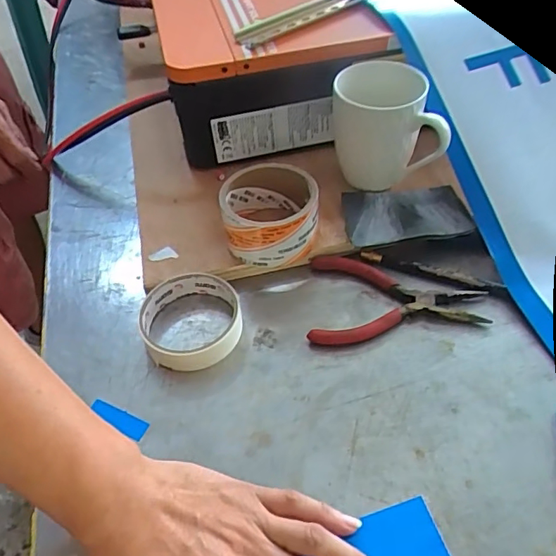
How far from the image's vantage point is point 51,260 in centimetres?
50.7

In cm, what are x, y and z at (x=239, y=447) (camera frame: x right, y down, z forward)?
(-2.7, 12.1, 37.0)

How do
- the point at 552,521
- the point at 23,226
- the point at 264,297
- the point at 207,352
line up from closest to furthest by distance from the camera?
the point at 552,521
the point at 207,352
the point at 264,297
the point at 23,226

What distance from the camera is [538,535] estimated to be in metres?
0.321

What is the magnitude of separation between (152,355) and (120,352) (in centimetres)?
3.4

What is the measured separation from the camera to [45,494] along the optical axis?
0.932 feet

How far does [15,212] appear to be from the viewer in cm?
106.9

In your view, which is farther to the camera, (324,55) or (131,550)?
(324,55)

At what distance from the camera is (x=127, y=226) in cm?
53.0

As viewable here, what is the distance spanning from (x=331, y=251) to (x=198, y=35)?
502mm

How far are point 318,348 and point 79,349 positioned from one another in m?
0.201

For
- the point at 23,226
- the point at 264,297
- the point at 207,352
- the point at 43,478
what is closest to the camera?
the point at 43,478

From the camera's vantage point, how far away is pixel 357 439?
0.369m

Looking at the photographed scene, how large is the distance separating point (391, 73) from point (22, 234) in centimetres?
91.8

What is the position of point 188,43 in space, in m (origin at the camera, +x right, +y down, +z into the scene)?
(-0.145, -0.381, 0.840)

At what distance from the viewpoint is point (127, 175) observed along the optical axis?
0.577m

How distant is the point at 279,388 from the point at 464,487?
145mm

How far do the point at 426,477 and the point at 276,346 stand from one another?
5.89 inches

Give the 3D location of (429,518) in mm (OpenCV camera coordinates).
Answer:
(97, 154, 331)

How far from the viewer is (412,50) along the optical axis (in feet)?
1.655

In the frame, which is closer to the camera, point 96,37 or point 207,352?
point 207,352

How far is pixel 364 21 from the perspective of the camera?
19.85 inches
